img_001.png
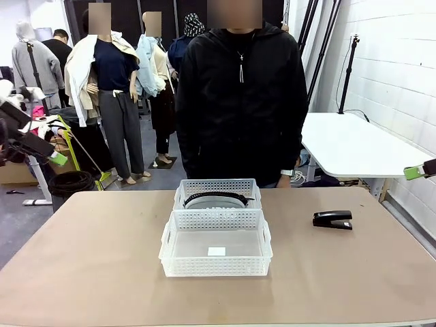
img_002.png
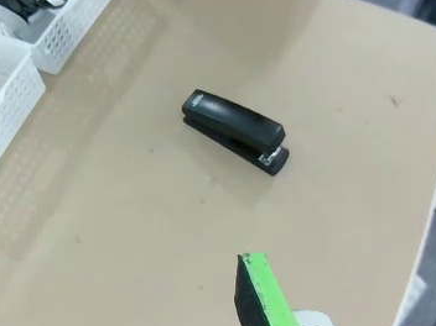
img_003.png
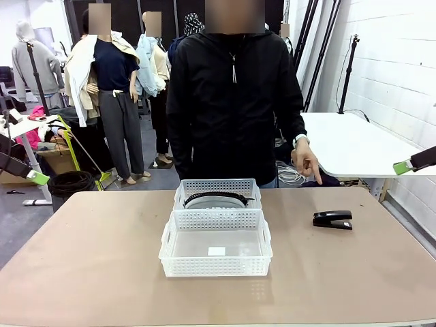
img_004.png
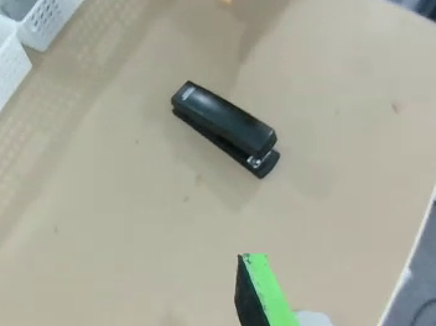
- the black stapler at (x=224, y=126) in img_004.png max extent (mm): 118
